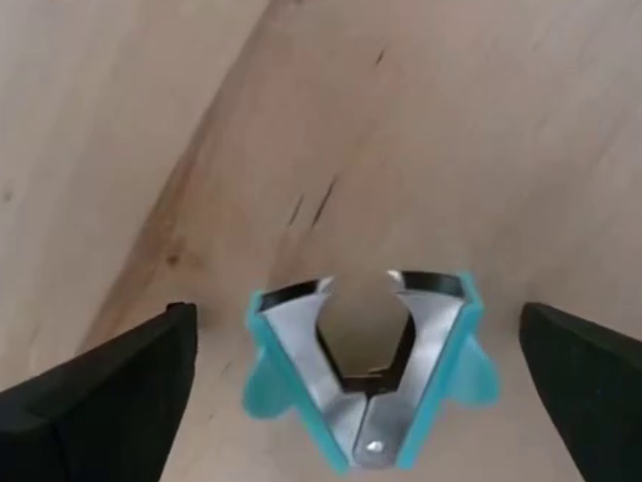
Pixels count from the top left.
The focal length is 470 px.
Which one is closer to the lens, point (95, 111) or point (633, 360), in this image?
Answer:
Point (633, 360)
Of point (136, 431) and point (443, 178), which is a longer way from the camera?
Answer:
Point (443, 178)
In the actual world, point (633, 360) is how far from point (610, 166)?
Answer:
4.8 centimeters
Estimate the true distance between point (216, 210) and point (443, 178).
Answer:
5.2 centimeters
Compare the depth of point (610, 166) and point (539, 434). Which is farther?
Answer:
Point (539, 434)
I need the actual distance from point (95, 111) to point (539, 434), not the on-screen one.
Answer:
13.6 centimeters
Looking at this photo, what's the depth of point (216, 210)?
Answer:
10.8 centimeters
